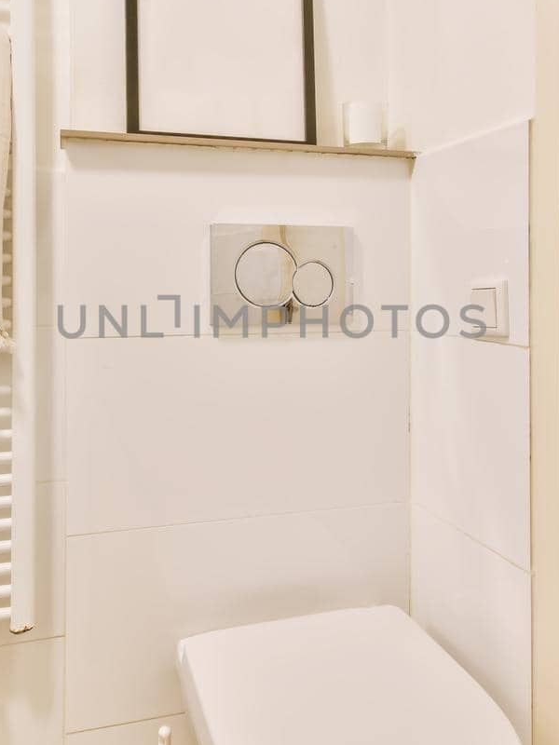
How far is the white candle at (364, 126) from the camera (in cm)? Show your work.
Edges: (364, 100), (364, 146)
Actual size: about 8.3 cm
Size in the image = 146 - 100 = 46 px
Focal length: about 660 px
Depth = focal length * actual size / size in the image = 660 * 8.3 / 46 = 119.1 cm
